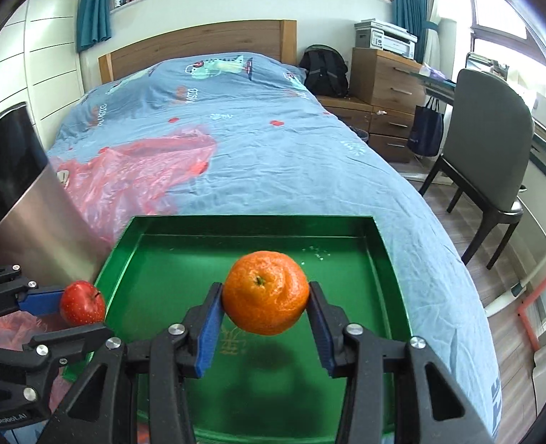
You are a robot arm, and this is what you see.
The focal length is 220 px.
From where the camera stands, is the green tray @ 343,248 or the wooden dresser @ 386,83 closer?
green tray
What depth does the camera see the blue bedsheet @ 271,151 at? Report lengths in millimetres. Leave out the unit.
433
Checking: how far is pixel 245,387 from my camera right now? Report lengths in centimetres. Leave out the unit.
13.9
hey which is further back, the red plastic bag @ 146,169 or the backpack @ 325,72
backpack
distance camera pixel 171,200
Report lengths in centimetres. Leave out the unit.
29.4
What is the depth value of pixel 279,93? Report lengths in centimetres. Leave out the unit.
93.3
